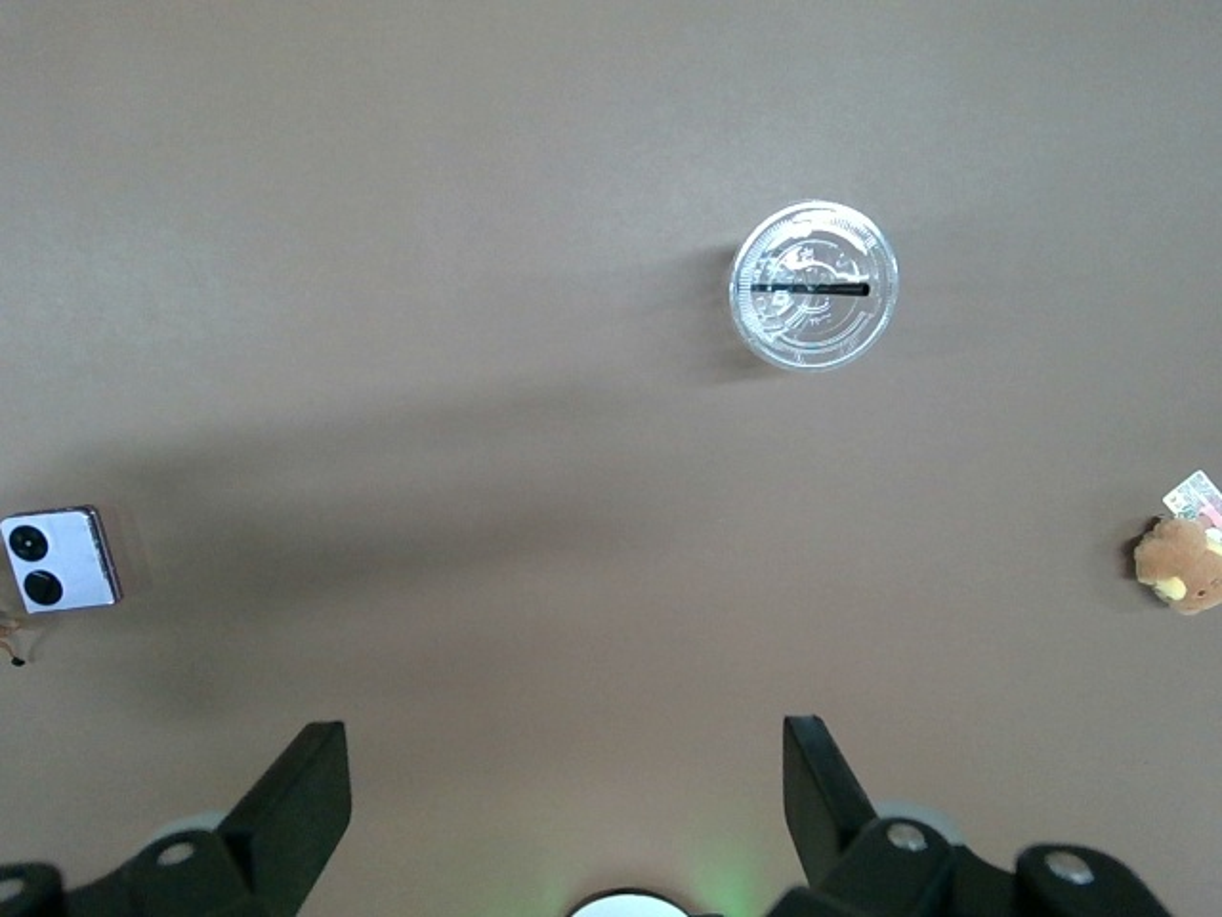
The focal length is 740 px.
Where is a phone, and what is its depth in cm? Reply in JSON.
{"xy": [60, 560], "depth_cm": 60.5}
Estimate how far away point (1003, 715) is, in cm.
64.5
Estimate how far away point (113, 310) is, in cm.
57.8
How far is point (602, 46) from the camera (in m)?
0.526
